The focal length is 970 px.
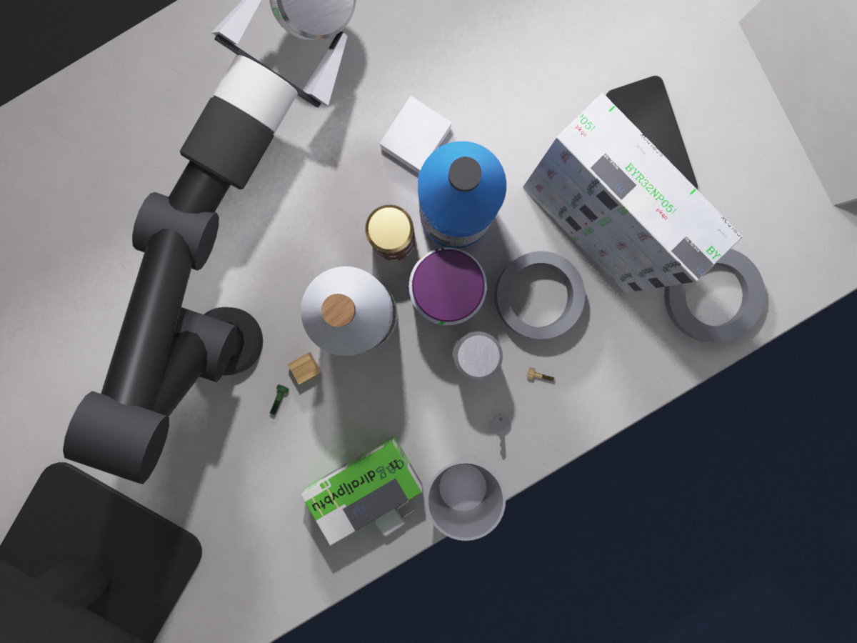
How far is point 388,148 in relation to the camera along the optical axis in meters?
1.147

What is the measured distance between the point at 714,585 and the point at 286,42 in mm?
1497

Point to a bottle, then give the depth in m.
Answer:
(348, 311), 0.871 m

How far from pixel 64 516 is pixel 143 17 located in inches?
24.19

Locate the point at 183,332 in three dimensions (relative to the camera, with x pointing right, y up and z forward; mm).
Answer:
(-248, -11, 974)

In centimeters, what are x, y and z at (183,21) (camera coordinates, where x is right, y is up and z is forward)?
(-30.1, 36.8, 118.3)

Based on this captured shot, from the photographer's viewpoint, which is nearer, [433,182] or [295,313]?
[433,182]

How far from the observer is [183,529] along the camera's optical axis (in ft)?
3.858

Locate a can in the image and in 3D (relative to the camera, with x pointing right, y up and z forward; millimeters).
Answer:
[477, 355], at (53, -37, 1048)

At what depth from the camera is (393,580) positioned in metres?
2.073

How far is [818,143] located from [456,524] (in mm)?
619

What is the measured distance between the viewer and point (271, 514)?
1.181 m

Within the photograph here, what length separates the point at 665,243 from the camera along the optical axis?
34.11 inches

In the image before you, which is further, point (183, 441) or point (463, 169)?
point (183, 441)

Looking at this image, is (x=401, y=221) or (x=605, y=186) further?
(x=401, y=221)

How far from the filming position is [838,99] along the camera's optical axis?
1.046 meters

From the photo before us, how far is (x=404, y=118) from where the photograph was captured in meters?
1.147

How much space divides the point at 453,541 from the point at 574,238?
3.537 ft

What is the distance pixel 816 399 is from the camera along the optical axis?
2075 millimetres
